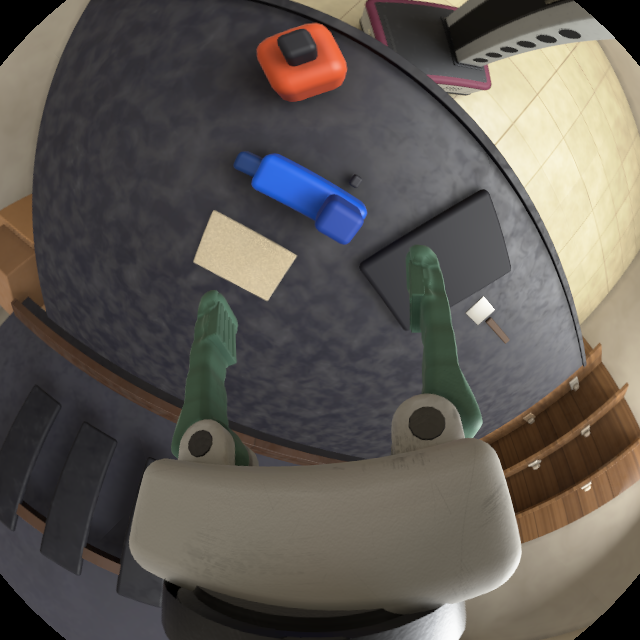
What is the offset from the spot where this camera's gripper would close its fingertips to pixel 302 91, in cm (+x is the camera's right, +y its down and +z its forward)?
(-1.6, -23.9, 5.7)

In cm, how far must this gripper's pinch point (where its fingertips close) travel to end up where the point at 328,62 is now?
25.2

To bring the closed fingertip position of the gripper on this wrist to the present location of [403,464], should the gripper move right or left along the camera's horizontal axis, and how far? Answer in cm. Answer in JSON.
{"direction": "right", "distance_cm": 1.8}

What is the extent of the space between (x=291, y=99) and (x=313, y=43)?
9.6cm

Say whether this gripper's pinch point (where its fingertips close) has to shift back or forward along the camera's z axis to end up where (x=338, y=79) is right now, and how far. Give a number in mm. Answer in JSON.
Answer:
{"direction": "forward", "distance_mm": 47}

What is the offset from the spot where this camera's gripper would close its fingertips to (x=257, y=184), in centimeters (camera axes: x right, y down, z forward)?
(-7.8, -15.7, 14.4)

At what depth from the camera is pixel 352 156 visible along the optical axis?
0.294m

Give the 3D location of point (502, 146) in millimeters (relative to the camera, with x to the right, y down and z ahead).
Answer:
(882, -839, 742)

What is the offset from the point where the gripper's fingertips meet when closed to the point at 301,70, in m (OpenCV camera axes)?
(-0.016, -0.243, 0.028)

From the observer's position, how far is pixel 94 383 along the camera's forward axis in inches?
25.79

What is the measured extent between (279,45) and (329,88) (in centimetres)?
9.8

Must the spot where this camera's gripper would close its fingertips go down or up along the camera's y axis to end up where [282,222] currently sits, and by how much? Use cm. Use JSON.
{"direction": "up", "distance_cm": 13.4}

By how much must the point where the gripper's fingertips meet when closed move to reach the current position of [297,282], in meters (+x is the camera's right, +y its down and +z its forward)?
(-0.036, -0.048, 0.296)

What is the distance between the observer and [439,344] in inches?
2.86

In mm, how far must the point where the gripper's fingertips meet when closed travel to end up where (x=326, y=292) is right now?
310

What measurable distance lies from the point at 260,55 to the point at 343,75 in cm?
9.7

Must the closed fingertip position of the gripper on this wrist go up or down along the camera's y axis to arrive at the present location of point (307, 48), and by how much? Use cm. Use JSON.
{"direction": "up", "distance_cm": 23.5}

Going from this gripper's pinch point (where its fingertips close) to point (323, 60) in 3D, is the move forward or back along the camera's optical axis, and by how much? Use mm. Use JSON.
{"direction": "forward", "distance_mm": 19}

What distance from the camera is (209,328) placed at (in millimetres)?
109

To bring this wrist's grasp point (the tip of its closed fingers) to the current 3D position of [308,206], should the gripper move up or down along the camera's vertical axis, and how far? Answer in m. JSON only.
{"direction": "up", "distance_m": 0.130}
